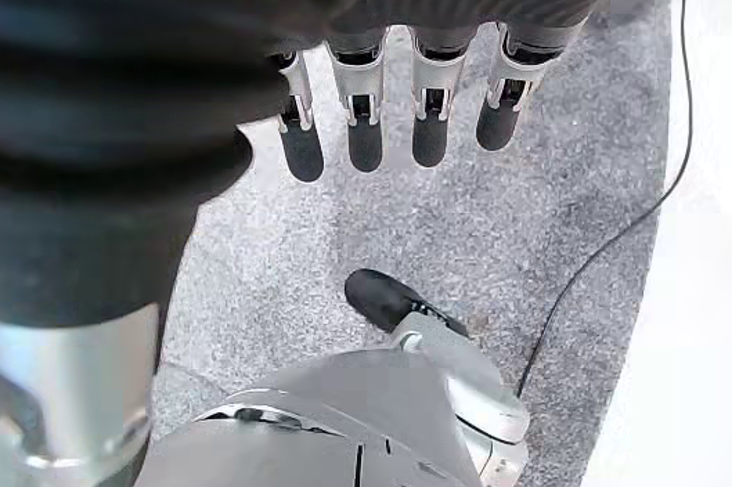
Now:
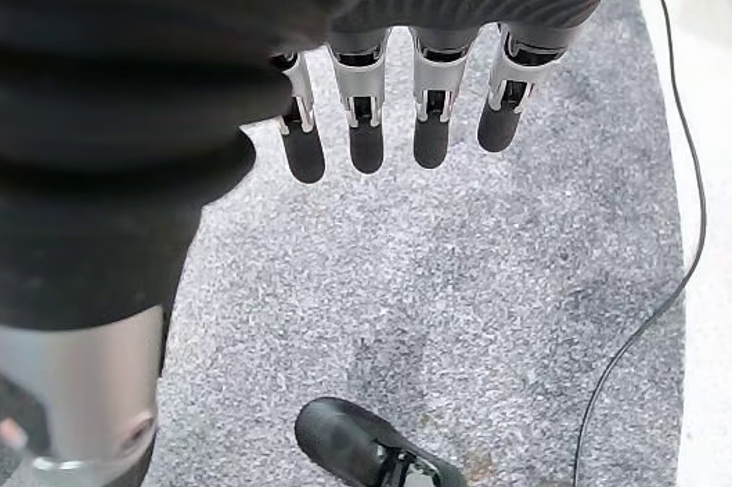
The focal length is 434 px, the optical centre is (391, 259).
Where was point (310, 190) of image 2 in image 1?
hidden
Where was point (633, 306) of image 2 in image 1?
[615, 217]
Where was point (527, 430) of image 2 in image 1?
[518, 303]
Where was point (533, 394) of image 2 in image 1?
[525, 278]
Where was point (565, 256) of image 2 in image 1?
[565, 175]
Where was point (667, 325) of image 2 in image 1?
[641, 234]
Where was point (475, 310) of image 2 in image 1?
[487, 214]
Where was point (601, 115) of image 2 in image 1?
[613, 55]
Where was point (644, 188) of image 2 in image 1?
[640, 122]
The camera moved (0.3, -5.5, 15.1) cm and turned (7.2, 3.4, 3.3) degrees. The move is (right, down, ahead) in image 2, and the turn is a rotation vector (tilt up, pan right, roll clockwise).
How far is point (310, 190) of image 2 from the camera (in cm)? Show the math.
In image 1: hidden, so can't triangulate
Depth by eye ≈ 57.9 cm
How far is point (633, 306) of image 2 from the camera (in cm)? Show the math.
In image 1: (615, 217)
Lens distortion: small
Without the rotation = (615, 217) rotated by (-7.2, -3.4, -3.3) degrees = (581, 260)
Disparity in x = 581 - 633 = -52 px
Pixels from centre = 581 - 391 = 190 px
Depth = (focal length * move right - pixels from centre * move ahead) / disparity = (434 * 0.3 - 190 * 15.1) / (-52) = (130.2 - 2869) / (-52) = -2738.8 / (-52) = 52.7 cm
